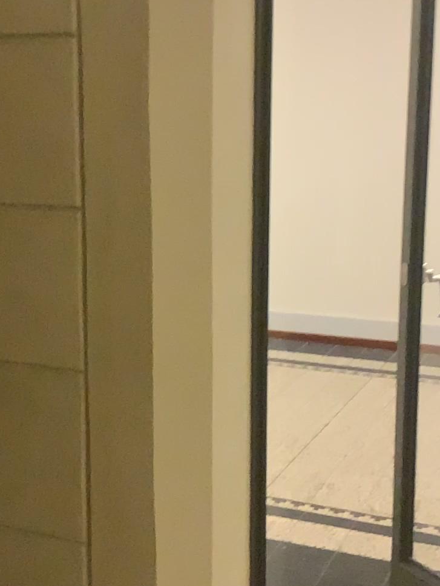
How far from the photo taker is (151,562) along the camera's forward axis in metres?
2.28

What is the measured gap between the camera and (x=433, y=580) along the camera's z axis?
299 centimetres

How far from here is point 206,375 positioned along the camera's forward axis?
7.48 ft

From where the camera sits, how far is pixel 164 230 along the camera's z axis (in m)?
2.17

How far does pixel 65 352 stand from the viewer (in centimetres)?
227

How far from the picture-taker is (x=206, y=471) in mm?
2310

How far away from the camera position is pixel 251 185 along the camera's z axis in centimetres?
241

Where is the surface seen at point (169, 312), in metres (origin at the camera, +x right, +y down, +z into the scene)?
(-0.11, 0.04, 2.20)

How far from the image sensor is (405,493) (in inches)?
104

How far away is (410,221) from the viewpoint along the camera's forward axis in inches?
116

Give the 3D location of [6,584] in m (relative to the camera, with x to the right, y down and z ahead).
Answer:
(-0.54, 0.74, 2.44)

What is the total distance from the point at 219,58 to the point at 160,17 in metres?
0.21

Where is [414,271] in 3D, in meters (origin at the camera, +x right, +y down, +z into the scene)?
(0.60, -0.07, 3.03)
